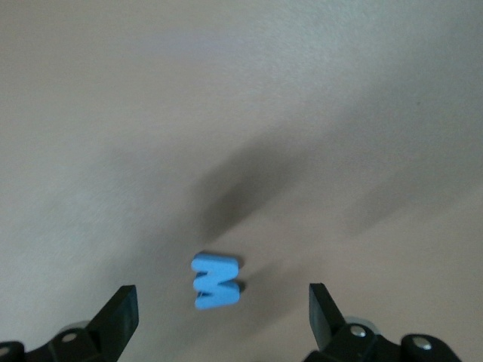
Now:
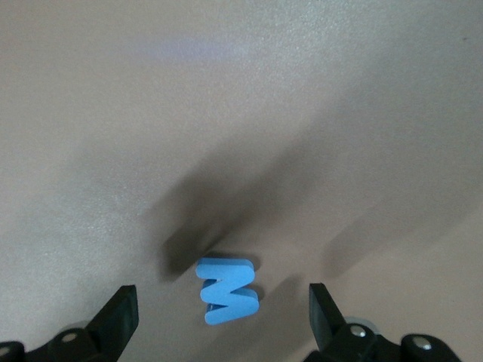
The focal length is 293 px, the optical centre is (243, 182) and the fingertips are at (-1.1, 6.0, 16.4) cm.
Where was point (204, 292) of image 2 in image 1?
[196, 282]
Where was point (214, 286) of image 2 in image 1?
[205, 278]
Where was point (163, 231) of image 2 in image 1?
[170, 227]
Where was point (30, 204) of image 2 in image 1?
[55, 196]
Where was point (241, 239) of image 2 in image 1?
[235, 236]
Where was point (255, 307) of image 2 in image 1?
[236, 297]
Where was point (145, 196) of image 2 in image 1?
[159, 195]
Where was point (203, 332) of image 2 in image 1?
[192, 314]
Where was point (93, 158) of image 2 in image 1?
[115, 157]
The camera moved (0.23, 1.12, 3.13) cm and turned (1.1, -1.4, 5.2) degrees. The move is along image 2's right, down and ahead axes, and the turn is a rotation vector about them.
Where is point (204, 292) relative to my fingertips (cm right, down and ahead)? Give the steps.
In image 1: (196, 282)
Lens distortion: small
Without the rotation = (196, 282) rotated by (-1.1, 1.4, -5.2) degrees = (213, 292)
Disparity in x = 213 − 204 = 9 px, too small to triangulate
Depth ≈ 16.3 cm
Right of the camera = (x − centre x) × depth ÷ focal length = (204 − 243) × 16.3 ÷ 293 = -2.2 cm
Down from the camera = (y − centre y) × depth ÷ focal length = (292 − 182) × 16.3 ÷ 293 = 6.1 cm
Offset = (right, down, depth) − fingertips = (-2.2, 6.1, 16.3) − (-1.1, 6.0, 16.4) = (-1.1, 0.1, -0.1) cm
Would the fingertips close on that exact spot? yes
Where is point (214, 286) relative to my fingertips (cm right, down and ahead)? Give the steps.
In image 1: (205, 278)
Lens distortion: small
Without the rotation = (205, 278) rotated by (-1.1, 1.4, -5.2) degrees = (221, 287)
Disparity in x = 221 − 214 = 7 px, too small to triangulate
Depth ≈ 16.3 cm
Right of the camera = (x − centre x) × depth ÷ focal length = (214 − 243) × 16.3 ÷ 293 = -1.6 cm
Down from the camera = (y − centre y) × depth ÷ focal length = (286 − 182) × 16.3 ÷ 293 = 5.8 cm
Offset = (right, down, depth) − fingertips = (-1.6, 5.8, 16.3) − (-1.1, 6.0, 16.4) = (-0.5, -0.2, -0.1) cm
Would the fingertips close on that exact spot? yes
